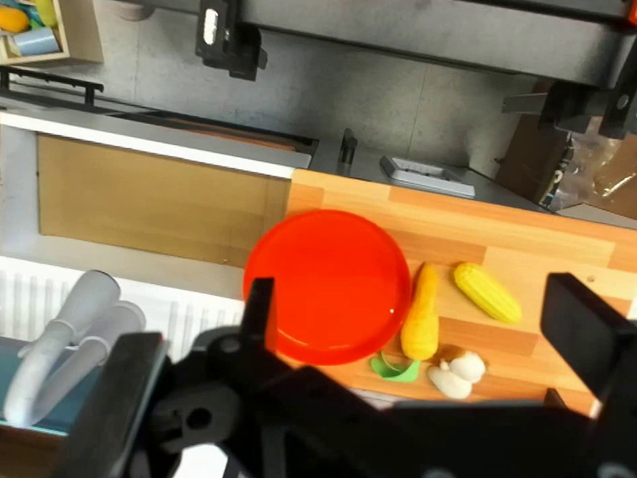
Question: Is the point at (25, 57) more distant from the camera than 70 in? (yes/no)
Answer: no

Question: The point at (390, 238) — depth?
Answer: around 20.9 in

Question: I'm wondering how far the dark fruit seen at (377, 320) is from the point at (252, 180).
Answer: not in this picture

